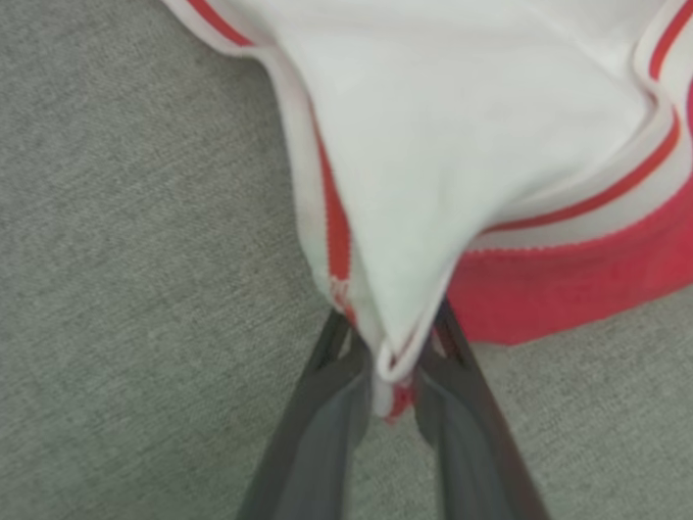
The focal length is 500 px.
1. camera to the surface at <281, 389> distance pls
Its depth is about 0.123 m.
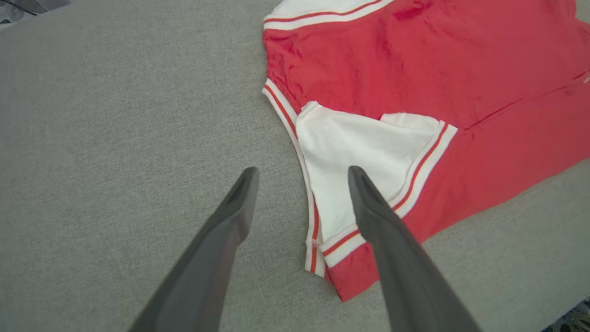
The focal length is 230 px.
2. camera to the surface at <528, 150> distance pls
Its depth is about 0.223 m.
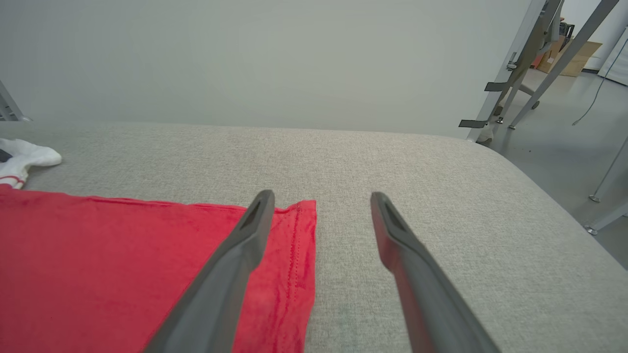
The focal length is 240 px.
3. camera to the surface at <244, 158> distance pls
Its depth is about 0.275 m.
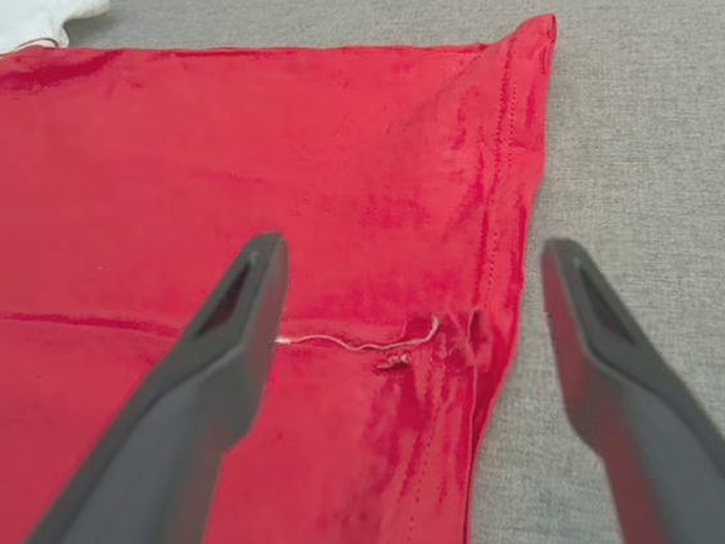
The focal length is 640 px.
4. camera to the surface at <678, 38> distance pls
Its depth is about 0.261 m.
